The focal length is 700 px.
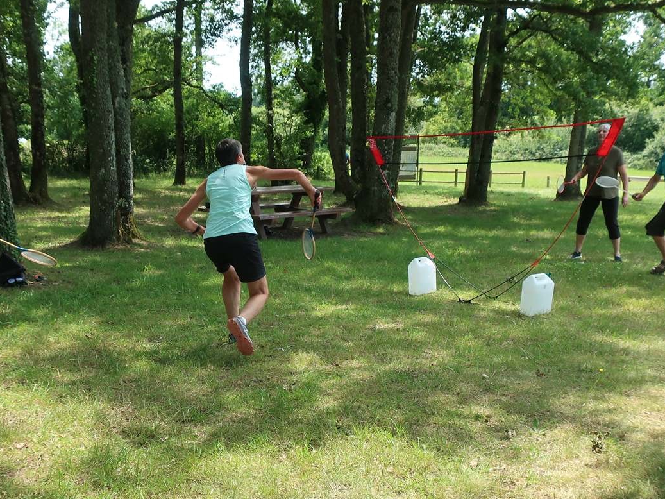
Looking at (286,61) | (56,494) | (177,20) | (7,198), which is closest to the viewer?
(56,494)

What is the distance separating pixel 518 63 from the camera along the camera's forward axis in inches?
781

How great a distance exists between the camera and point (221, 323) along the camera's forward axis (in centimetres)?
721

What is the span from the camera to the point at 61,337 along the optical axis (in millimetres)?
6497

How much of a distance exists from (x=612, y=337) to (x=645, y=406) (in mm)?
1900

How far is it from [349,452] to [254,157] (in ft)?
105

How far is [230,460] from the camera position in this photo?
411cm

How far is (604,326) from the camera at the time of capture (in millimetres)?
7503

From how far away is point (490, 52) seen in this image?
1948cm

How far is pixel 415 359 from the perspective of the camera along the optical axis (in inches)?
246

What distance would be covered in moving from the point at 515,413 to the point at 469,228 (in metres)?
11.3

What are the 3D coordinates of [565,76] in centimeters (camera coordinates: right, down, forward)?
(620, -458, 1939)

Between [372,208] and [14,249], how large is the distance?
8.38 meters

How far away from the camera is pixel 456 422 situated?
485 centimetres

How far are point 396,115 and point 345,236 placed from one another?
686cm

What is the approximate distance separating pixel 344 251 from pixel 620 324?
5399 mm

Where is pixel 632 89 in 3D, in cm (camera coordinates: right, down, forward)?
(773, -410, 1884)

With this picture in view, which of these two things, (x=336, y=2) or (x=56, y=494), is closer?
(x=56, y=494)

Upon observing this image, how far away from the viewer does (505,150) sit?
5501cm

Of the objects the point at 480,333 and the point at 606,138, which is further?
the point at 606,138

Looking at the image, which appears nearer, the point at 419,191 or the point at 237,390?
the point at 237,390

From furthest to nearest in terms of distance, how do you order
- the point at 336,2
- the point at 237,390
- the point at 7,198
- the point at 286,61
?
the point at 286,61 > the point at 336,2 > the point at 7,198 > the point at 237,390

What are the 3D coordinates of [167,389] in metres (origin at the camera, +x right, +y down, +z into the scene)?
(-1.28, 1.08, 5.30)
